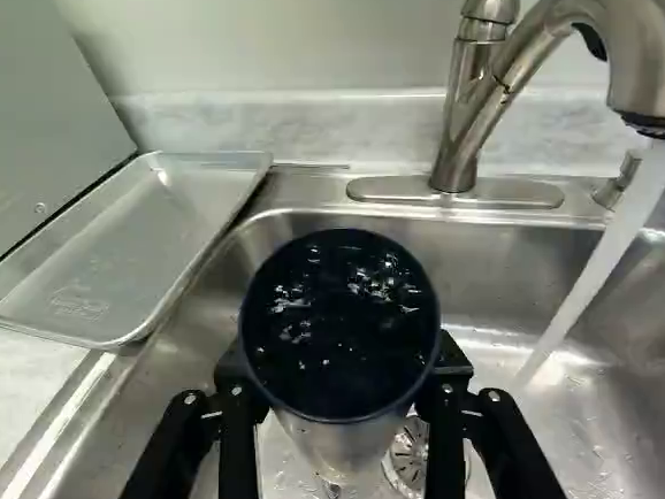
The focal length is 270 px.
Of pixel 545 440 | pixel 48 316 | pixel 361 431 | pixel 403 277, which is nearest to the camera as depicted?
pixel 361 431

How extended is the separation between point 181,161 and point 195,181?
53mm

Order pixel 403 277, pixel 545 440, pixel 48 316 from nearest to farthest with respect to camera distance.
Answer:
pixel 403 277
pixel 48 316
pixel 545 440

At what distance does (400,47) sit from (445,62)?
0.194 feet

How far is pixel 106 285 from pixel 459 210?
0.401 metres

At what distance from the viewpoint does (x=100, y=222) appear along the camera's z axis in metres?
0.399

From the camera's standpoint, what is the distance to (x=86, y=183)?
15.20 inches

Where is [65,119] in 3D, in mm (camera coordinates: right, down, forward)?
(-334, -162, 356)

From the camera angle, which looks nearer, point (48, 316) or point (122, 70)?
point (48, 316)

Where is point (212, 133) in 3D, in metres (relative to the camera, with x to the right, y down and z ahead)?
(-0.191, -0.182, 0.457)

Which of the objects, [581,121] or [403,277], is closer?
[403,277]

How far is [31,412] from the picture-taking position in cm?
20.2

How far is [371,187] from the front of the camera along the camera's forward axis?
373 millimetres

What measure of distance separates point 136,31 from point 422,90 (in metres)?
0.406

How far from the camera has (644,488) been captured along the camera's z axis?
0.258m

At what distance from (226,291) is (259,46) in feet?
1.077

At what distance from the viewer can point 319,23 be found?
35.9 centimetres

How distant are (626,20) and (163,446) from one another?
0.236m

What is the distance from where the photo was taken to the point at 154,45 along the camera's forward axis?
414 millimetres

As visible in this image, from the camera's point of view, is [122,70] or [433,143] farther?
[122,70]

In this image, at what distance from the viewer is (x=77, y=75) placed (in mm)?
368

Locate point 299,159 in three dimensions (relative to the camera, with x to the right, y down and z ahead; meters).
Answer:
(-0.052, -0.142, 0.451)

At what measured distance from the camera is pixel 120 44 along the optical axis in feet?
1.384
